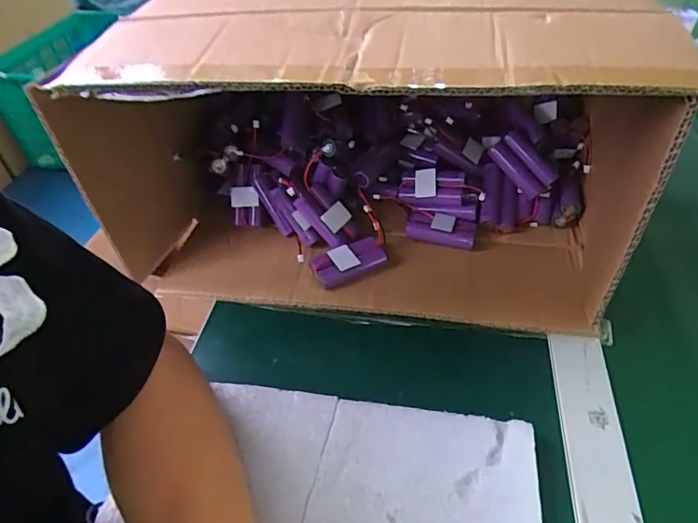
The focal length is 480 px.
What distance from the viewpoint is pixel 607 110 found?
0.452 meters

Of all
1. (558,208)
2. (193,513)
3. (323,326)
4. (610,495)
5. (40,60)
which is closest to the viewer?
(193,513)

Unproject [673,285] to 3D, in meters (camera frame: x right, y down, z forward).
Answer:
(0.298, 0.022, 0.442)

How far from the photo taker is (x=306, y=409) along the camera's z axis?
0.359 meters

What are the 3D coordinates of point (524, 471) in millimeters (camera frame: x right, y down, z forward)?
(116, 139, 318)

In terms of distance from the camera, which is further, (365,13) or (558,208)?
(558,208)

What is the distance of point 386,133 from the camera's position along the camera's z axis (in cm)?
55.0

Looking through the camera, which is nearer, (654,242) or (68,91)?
(68,91)

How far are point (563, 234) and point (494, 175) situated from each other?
3.55 inches

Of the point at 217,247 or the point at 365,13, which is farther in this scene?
the point at 217,247

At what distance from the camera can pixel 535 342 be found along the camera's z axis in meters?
0.400

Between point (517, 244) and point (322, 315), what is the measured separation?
208mm

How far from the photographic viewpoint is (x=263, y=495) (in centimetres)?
32.0

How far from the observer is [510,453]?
1.078 feet

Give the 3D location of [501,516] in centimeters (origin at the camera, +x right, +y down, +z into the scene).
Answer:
(9.5, 15.9, 30.0)

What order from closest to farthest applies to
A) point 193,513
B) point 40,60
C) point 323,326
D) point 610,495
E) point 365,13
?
1. point 193,513
2. point 610,495
3. point 365,13
4. point 323,326
5. point 40,60

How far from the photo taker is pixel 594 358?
0.392m

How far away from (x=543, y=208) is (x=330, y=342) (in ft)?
0.822

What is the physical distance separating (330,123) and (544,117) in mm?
228

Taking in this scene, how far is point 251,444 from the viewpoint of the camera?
13.52 inches

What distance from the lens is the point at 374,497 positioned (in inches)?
12.32

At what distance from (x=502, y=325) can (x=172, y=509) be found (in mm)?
282

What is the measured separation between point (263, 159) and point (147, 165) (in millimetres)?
117
